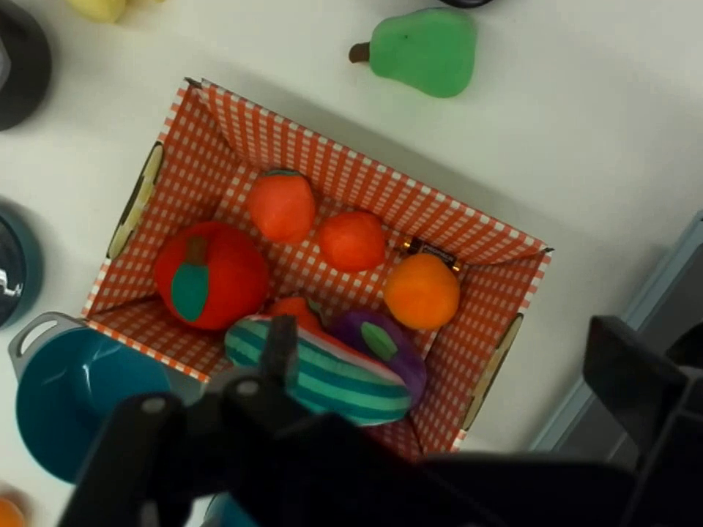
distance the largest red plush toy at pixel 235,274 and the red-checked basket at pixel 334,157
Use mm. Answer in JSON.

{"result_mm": 105}

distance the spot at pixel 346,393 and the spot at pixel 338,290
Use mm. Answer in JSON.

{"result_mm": 127}

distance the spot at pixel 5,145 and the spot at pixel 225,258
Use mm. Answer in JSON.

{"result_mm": 243}

